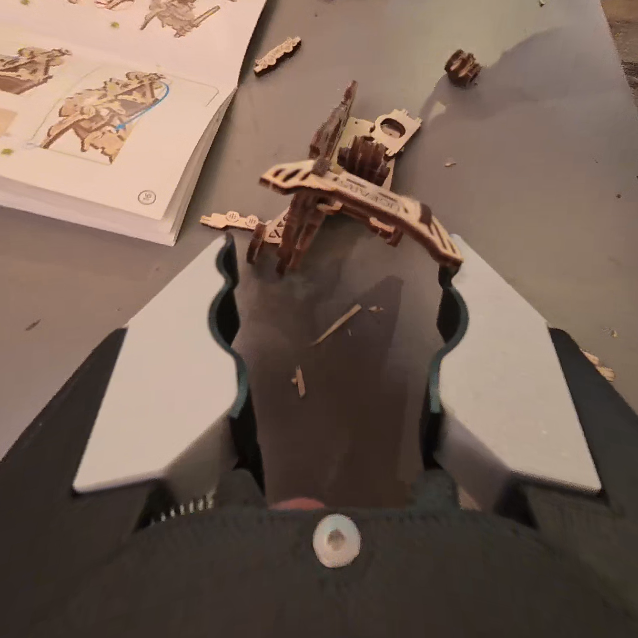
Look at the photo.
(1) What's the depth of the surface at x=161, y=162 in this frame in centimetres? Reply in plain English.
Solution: About 15.5 cm.
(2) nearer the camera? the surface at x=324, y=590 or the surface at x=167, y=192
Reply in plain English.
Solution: Looks like the surface at x=324, y=590.
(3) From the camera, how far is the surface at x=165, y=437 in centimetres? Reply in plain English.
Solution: Its depth is about 7.0 cm.
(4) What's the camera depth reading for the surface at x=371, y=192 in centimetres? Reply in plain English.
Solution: 10.5 cm or so.
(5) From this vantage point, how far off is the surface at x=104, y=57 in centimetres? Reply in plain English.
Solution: About 17.7 cm from the camera.
